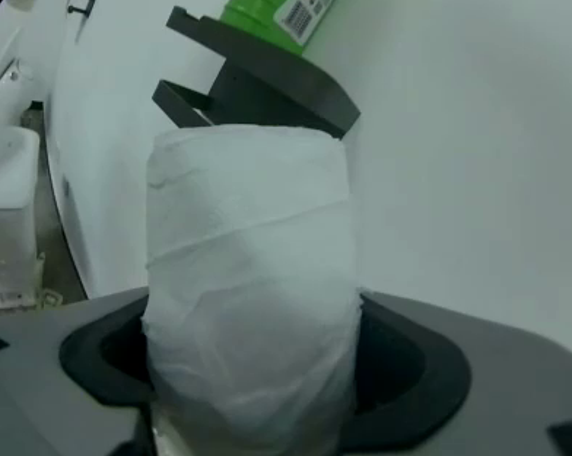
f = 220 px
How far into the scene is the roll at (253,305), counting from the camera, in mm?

74 millimetres

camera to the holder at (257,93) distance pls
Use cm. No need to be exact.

19 centimetres

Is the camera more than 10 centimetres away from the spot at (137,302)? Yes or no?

no

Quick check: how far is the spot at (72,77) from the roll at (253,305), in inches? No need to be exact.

45 inches

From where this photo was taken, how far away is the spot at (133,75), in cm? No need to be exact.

29 centimetres

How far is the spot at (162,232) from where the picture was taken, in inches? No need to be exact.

3 inches

